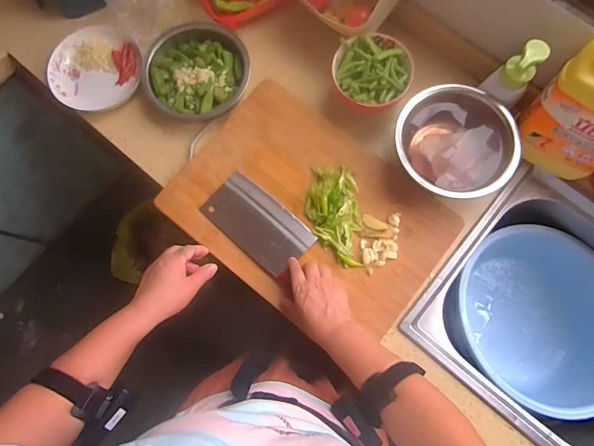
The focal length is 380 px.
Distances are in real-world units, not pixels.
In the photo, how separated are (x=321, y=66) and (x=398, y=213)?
13.12 inches

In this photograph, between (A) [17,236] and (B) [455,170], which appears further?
(A) [17,236]

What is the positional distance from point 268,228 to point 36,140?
2.703 feet

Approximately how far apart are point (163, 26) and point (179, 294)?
561mm

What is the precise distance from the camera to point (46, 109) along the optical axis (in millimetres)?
1018

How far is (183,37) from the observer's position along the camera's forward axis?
2.422 feet

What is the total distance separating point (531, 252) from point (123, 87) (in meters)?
0.873

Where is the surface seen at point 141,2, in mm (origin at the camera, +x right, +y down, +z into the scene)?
(-304, -429, 748)

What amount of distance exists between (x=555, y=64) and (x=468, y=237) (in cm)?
29.9

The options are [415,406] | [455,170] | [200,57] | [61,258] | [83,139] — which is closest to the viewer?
[415,406]

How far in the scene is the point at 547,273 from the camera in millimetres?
767

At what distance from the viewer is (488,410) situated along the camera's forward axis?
60.0 centimetres

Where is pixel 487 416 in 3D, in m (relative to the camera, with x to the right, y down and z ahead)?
(0.295, 0.299, 0.599)

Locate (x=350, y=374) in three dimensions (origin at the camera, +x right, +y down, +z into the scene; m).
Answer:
(0.068, 0.190, 0.486)

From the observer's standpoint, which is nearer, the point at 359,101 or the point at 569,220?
the point at 359,101

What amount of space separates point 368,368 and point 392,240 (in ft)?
0.764

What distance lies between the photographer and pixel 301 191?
0.670 m

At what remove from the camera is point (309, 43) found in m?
0.759

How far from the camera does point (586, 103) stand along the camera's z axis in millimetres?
534

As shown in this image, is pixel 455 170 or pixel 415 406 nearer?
pixel 415 406

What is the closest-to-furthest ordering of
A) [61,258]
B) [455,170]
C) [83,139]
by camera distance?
[455,170] → [83,139] → [61,258]

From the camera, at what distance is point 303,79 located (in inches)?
29.63

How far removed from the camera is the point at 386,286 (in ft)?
2.083
